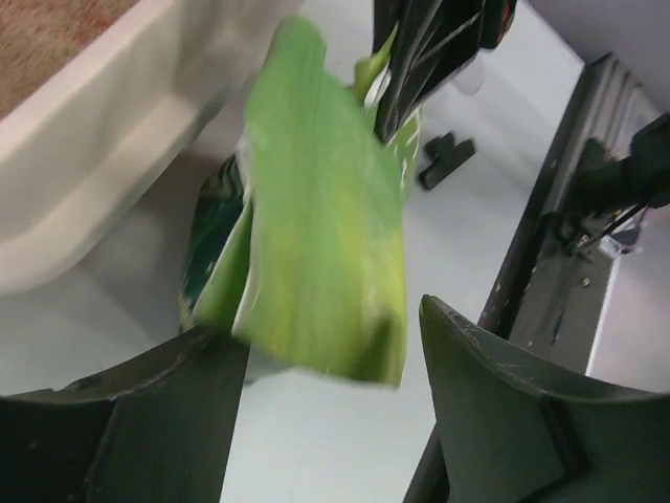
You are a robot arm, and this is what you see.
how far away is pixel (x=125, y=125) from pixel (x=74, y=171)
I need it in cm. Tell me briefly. Measured point to point, pixel (x=74, y=171) and pixel (x=125, y=125) are 3.9 cm apart.
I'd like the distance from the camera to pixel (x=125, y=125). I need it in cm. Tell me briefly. Pixel (x=125, y=125) lies at roughly 22.7 cm from the camera.
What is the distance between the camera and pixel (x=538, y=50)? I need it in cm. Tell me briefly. Pixel (x=538, y=50) has a depth from the camera of 63.0 cm.
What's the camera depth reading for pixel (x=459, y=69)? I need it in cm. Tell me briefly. The distance between the lens and pixel (x=459, y=69) is 22.3 cm.
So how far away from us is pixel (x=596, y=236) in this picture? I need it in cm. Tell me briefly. The depth of pixel (x=596, y=236) is 54.9 cm.
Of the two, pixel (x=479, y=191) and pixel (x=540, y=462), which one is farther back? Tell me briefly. From the camera's viewpoint, the farther of pixel (x=479, y=191) and pixel (x=540, y=462) is pixel (x=479, y=191).
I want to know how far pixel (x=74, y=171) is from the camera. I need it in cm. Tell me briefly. The camera sees pixel (x=74, y=171) at a depth of 20.8 cm.
